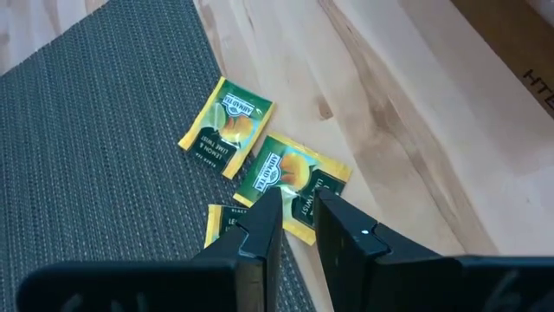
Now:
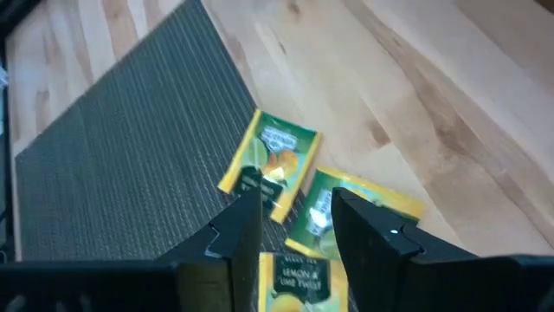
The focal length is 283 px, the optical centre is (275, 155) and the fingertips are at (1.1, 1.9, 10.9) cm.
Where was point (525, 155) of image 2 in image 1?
[433, 137]
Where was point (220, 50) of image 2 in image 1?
[192, 16]
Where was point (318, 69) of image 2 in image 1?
[280, 46]
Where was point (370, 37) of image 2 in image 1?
[328, 22]
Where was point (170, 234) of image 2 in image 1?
[129, 185]
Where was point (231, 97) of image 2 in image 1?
[199, 63]
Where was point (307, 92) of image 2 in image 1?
[268, 66]
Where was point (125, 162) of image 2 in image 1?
[89, 114]
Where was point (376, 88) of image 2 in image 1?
[327, 69]
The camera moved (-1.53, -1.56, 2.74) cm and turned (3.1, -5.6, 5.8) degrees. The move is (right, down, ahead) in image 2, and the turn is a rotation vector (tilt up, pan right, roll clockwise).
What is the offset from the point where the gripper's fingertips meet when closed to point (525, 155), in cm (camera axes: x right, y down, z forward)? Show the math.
In image 1: (433, 137)
Lens distortion: small
Without the rotation = (433, 137) rotated by (-3.1, 5.6, -5.8) degrees = (469, 133)
Shift in x = 469 - 525 = -56 px
Pixels from centre = 469 - 275 = 194 px
Depth = (focal length * move right - pixels from centre * move ahead) / shift = (283 * (-1.53) - 194 * 2.74) / (-56) = (-432.99 - 531.56) / (-56) = -964.55 / (-56) = 17.2 cm
Right of the camera ~ 15.4 cm
Down from the camera ~ 0.0 cm
From the fingertips = (right, down, depth) - fingertips = (15.4, 0.0, 17.2) - (1.1, 1.9, 10.9) = (14.3, -1.9, 6.3) cm
If I closed now, would that point be between the fingertips? no
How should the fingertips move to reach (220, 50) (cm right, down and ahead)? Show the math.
In image 1: (192, 16)
Lens distortion: small
Without the rotation = (192, 16) rotated by (-3.1, 5.6, -5.8) degrees = (211, 45)
Shift in x = 211 - 220 = -9 px, too small to triangulate
Depth by eye ~ 28.8 cm
Right of the camera = (x - centre x) * depth / focal length = (220 - 275) * 28.8 / 283 = -5.6 cm
Down from the camera = (y - centre y) * depth / focal length = (50 - 155) * 28.8 / 283 = -10.7 cm
From the fingertips = (right, down, depth) - fingertips = (-5.6, -10.7, 28.8) - (1.1, 1.9, 10.9) = (-6.7, -12.6, 17.9) cm
If I closed now, would that point be between the fingertips? no
